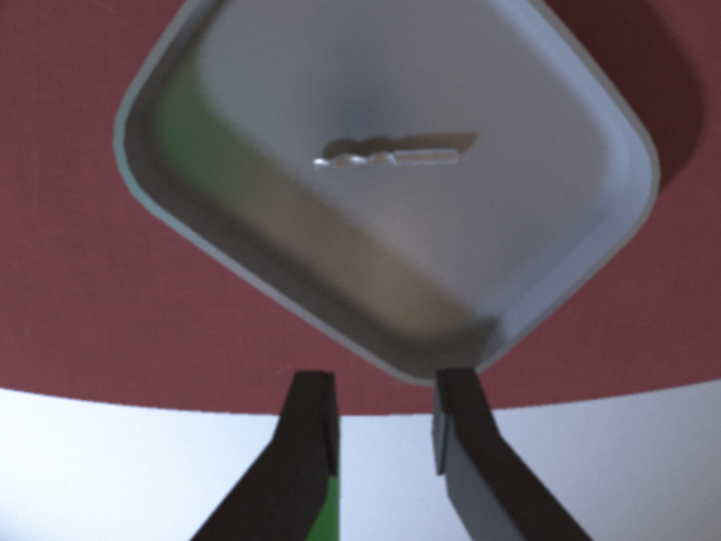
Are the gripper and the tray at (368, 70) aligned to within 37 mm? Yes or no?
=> no
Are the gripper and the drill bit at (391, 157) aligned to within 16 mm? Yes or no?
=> no
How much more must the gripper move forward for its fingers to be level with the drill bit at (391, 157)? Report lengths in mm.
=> ~131 mm
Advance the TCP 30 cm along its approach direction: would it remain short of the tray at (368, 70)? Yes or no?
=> no
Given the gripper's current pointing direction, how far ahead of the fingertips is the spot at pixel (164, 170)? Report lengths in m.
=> ~0.131 m
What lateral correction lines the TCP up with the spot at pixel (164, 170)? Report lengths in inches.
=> 4.5 in to the left
